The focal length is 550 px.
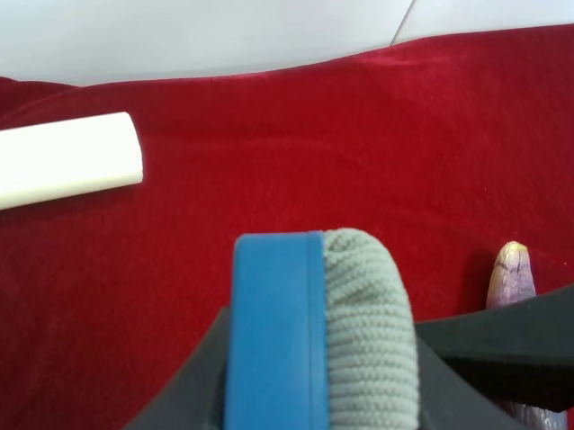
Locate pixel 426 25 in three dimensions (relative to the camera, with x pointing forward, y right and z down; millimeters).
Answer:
(568, 144, -195)

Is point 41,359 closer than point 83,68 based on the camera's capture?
Yes

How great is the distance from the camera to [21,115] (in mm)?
403

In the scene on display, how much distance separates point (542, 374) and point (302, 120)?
1.238 ft

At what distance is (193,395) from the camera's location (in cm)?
7.8

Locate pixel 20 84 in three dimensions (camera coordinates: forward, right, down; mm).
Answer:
(420, -202, -99)

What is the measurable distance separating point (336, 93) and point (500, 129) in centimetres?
16.8

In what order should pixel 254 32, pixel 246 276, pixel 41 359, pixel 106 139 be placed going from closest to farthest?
pixel 246 276 → pixel 41 359 → pixel 106 139 → pixel 254 32

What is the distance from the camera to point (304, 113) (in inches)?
18.85

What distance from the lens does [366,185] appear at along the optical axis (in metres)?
0.455

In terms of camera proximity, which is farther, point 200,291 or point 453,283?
point 453,283

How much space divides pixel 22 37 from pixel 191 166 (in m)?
0.152

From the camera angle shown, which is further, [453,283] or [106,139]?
[453,283]

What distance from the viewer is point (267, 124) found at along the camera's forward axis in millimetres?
461

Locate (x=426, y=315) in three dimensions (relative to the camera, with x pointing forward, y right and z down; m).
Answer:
(0.405, 0.103, 0.074)

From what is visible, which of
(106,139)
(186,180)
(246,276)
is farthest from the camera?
(186,180)

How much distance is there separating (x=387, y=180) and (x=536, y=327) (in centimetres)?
35.2

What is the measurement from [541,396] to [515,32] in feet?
1.947

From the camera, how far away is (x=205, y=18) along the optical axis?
45.3 centimetres

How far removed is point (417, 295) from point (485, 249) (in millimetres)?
84

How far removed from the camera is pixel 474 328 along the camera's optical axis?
0.121 metres

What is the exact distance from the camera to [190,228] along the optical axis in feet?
1.285

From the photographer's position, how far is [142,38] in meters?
0.445
